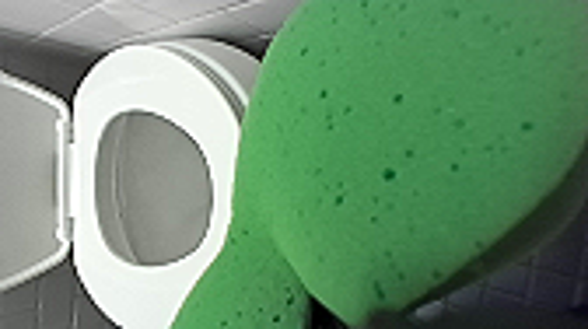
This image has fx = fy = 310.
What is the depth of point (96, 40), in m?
0.52
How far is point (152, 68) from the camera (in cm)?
37.3
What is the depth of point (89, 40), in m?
0.52
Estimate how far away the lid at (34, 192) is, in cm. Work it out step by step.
Real size ≈ 31.0 cm
Edges: (34, 85), (34, 274)
Size in pixels = 274 - 85 = 189 px
Depth = focal length × real size / size in pixels = 310 × 31.0 / 189 = 50.8 cm
